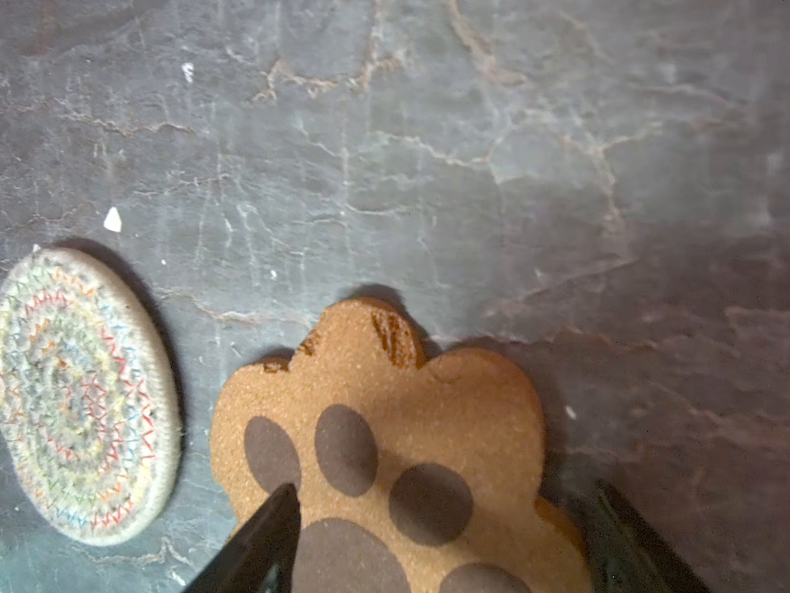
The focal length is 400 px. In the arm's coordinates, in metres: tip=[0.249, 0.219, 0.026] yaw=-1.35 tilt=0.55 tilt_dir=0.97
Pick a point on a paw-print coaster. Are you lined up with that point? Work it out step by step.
Paw-print coaster: at (437, 557)
Going straight down, the gripper lands at: (443, 491)
Error right in the image ~ -0.002 m
Error up in the image ~ -0.017 m
Image right, in the arm's axes = (cos(yaw), sin(yaw)) = (cos(-1.35), sin(-1.35)) = (0.219, -0.976)
Image up, in the arm's axes = (-sin(yaw), cos(yaw)) = (0.976, 0.219)
Move = error right * image right + error up * image up = -0.002 * (0.219, -0.976) + (-0.017) * (0.976, 0.219) = (-0.017, -0.002) m
New position = tip + move = (0.249, 0.219) + (-0.017, -0.002) = (0.232, 0.217) m
Length of the move = sqrt((-0.017)**2 + (-0.002)**2) = 0.017 m
Lined up (within 0.02 m)? 0.017 < 0.02, so yes
